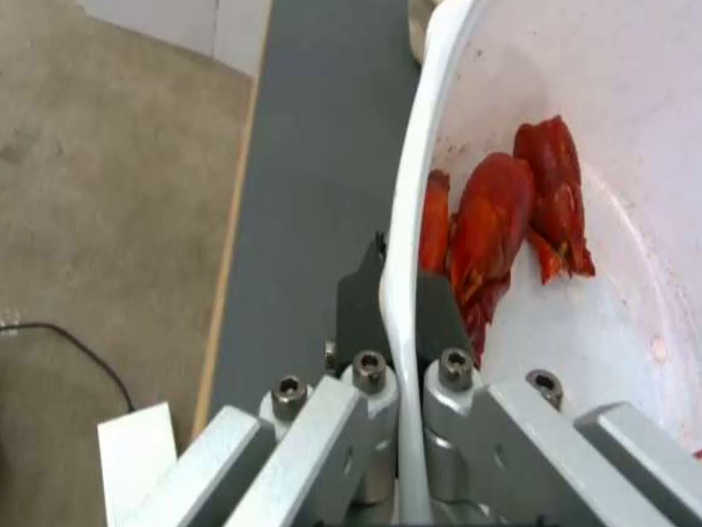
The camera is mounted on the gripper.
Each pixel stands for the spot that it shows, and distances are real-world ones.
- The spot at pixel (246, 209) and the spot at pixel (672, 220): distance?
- Roughly 24.2 centimeters
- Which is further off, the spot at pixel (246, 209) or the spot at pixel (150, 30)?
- The spot at pixel (150, 30)
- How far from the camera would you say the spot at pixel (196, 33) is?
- Roughly 134.5 centimeters
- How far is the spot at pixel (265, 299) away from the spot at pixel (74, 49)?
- Roughly 134.5 centimeters
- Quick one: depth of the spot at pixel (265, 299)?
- Roughly 24.7 centimeters
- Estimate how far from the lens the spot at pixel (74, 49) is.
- Roughly 120.4 centimeters
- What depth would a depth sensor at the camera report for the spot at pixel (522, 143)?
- Roughly 18.3 centimeters
